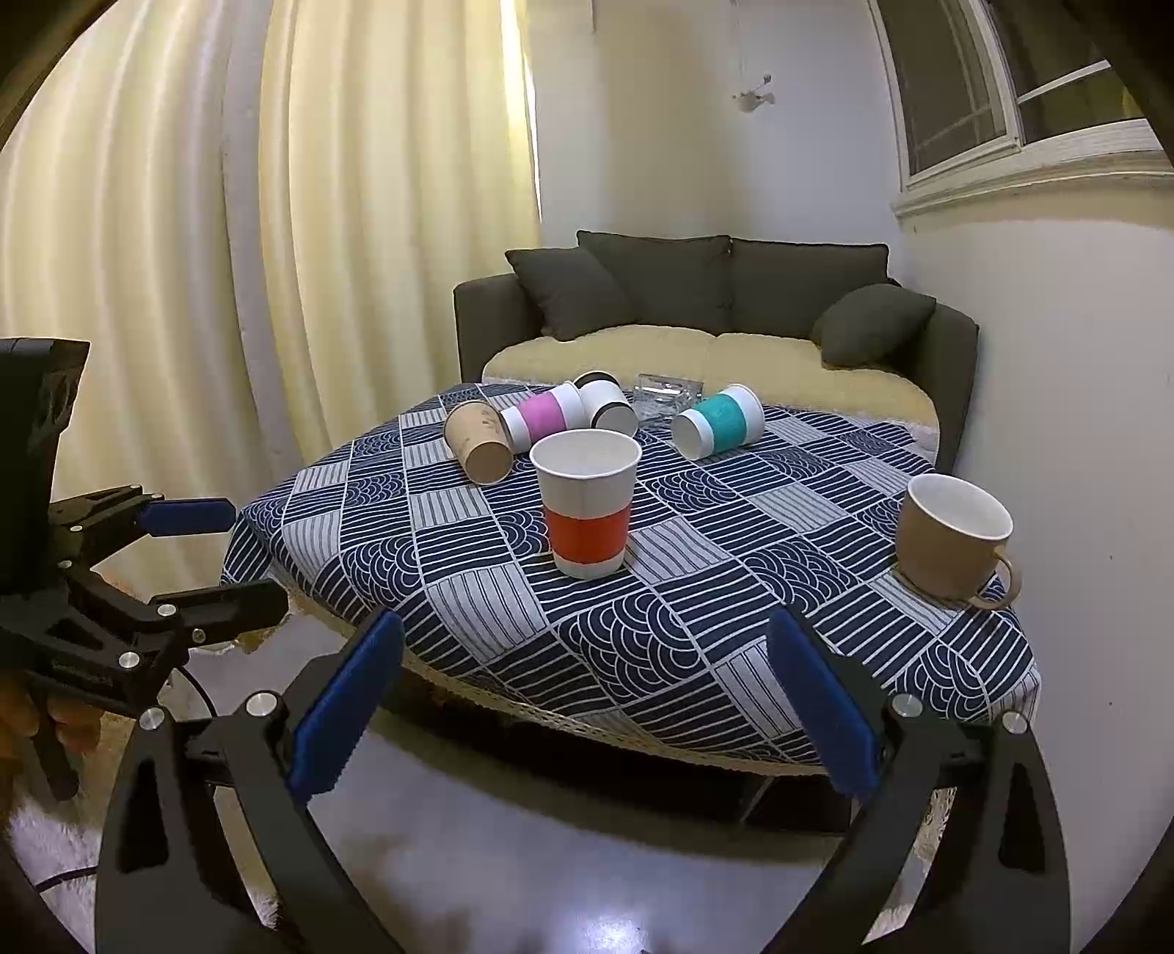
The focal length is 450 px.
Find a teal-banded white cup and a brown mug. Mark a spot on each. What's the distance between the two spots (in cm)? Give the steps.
Teal-banded white cup: pixel (731, 419), depth ≈ 46.6 cm
Brown mug: pixel (952, 528), depth ≈ 22.5 cm
Gap across the image ≈ 13.2 cm
Depth gap = 46.6 - 22.5 = 24.1 cm
Straight-line distance = sqrt(gap across the image^2 + depth gap^2) = sqrt(13.2^2 + 24.1^2) = 27.5 cm
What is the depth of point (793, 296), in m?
1.195
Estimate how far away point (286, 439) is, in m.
0.817
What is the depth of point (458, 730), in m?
0.611
